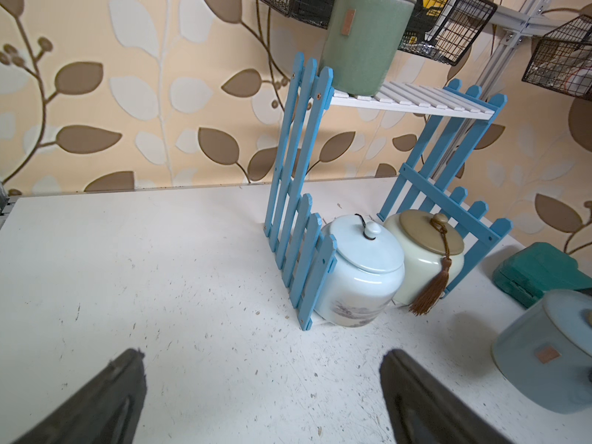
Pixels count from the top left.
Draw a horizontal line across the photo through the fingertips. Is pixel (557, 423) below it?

yes

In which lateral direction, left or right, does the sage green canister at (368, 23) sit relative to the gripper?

right

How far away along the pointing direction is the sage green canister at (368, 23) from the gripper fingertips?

231mm

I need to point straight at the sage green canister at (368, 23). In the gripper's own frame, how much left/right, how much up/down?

right by 100mm, up by 139mm

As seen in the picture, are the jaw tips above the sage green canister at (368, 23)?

no

